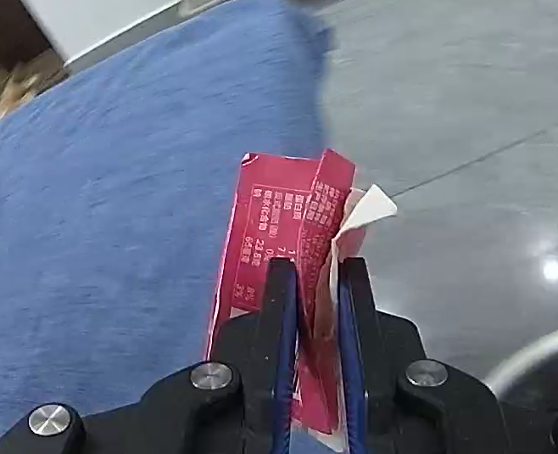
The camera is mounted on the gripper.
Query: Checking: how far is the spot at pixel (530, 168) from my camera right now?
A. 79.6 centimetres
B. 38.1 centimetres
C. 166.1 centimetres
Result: A
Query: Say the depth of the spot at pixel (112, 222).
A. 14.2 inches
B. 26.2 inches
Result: A
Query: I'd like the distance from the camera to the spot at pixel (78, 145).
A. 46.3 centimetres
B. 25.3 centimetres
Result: A
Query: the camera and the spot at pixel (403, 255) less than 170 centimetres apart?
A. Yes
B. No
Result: A
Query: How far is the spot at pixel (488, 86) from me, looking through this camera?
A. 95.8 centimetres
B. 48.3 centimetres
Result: A
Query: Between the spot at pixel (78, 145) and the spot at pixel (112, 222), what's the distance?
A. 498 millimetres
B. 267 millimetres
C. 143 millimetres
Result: C
